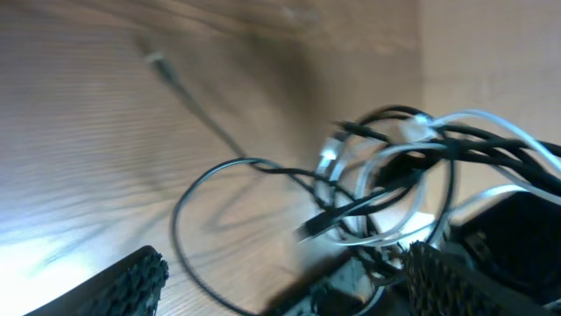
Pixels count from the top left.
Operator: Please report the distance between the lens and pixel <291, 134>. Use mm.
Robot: 436
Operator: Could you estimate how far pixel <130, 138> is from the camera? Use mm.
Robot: 278
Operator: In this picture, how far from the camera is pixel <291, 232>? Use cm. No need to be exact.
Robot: 45
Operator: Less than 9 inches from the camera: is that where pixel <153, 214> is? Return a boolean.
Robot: false
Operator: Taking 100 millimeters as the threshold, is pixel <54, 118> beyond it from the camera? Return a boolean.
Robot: true
